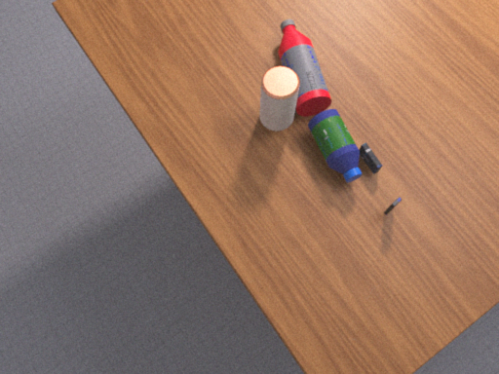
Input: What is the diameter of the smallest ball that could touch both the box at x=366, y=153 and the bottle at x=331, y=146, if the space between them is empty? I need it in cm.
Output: about 1 cm
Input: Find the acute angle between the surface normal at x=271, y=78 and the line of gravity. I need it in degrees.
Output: about 1°
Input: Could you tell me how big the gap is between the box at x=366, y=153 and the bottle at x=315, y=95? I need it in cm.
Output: about 10 cm
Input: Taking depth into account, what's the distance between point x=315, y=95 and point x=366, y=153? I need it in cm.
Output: about 14 cm
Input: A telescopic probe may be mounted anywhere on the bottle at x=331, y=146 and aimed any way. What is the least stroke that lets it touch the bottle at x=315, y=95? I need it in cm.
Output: about 2 cm
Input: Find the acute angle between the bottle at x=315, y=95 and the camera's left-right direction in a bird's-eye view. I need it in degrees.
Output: about 77°
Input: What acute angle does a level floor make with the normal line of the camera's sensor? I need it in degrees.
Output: about 69°
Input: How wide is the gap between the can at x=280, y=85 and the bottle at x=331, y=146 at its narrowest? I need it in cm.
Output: about 3 cm
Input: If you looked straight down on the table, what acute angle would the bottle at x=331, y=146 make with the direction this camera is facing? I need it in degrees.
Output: about 23°
